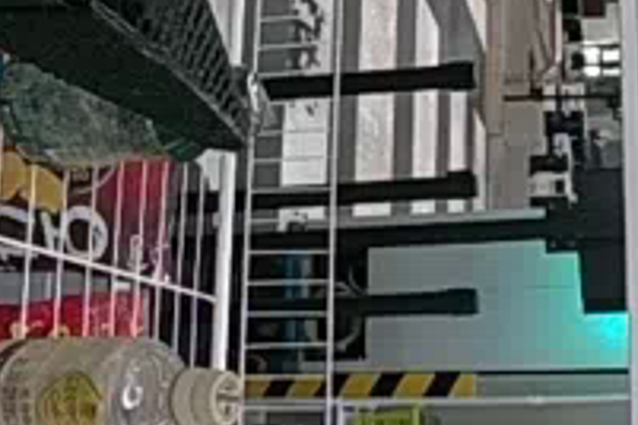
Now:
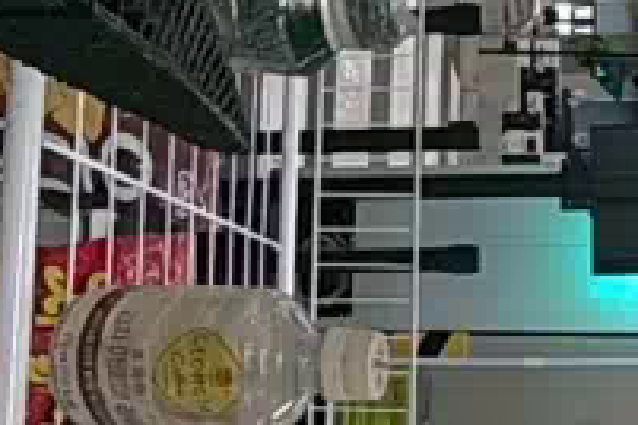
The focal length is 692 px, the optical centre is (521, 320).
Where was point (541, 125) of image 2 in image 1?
[568, 166]
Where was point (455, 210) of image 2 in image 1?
[456, 255]
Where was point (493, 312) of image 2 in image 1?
[501, 352]
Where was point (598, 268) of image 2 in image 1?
[588, 307]
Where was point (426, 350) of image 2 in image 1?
[436, 390]
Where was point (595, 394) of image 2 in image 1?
out of view
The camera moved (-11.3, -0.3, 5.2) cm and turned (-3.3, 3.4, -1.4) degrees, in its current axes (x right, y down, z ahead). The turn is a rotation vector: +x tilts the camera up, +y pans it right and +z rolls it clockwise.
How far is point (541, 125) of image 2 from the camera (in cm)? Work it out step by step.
In image 1: (568, 166)
Lens distortion: small
Without the rotation = (568, 166) rotated by (3.3, -3.4, 1.4) degrees = (532, 125)
Shift in x = 532 − 541 = -9 px, too small to triangulate
Depth by eye ≈ 881.1 cm
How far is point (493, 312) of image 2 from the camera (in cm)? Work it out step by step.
In image 1: (501, 352)
Lens distortion: small
Without the rotation = (501, 352) rotated by (3.3, -3.4, 1.4) degrees = (460, 311)
Shift in x = 460 − 493 = -33 px
Pixels from centre = 460 − 521 = -61 px
Depth = (focal length × move right − pixels from centre × move ahead) / shift = (692 × (-11.3) − (-61) × 5.2) / (-33) = (-7819.6 − (-317.2)) / (-33) = -7502.4 / (-33) = 227.3 cm
